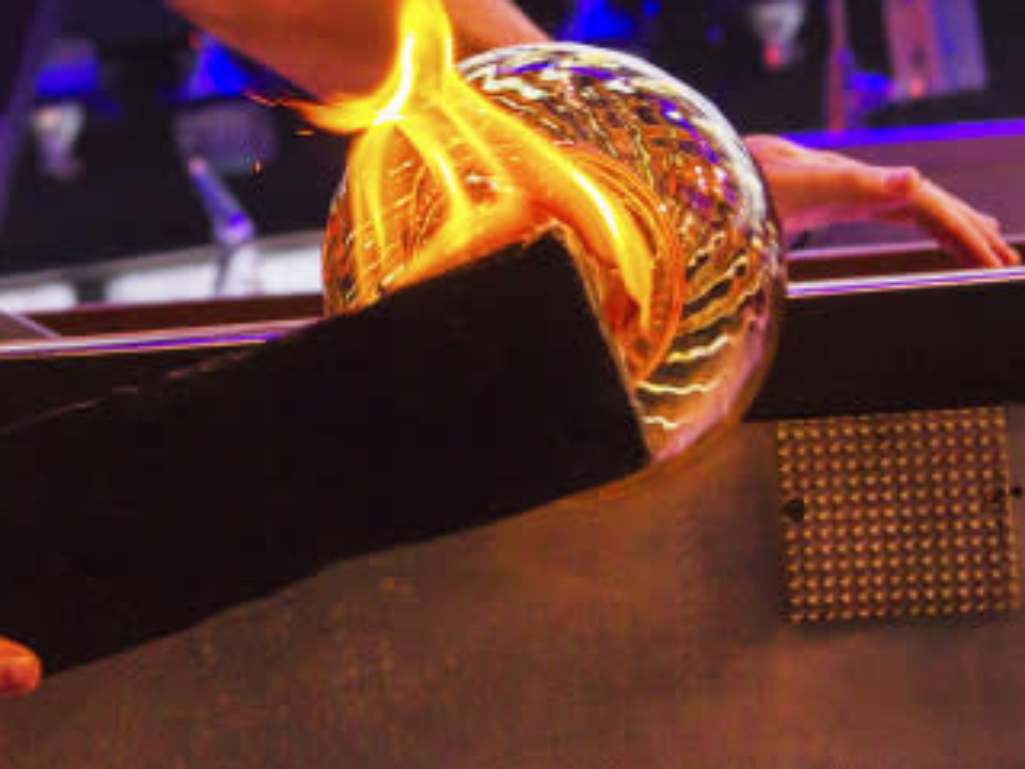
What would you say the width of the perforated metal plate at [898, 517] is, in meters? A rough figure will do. Somewhere near 0.12 meters.
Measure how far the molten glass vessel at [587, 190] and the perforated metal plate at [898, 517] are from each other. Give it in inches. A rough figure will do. Estimated: 14 inches.
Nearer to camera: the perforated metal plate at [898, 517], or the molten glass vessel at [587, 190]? Pretty sure it's the molten glass vessel.
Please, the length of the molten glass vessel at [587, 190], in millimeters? It measures roughly 233 millimeters.
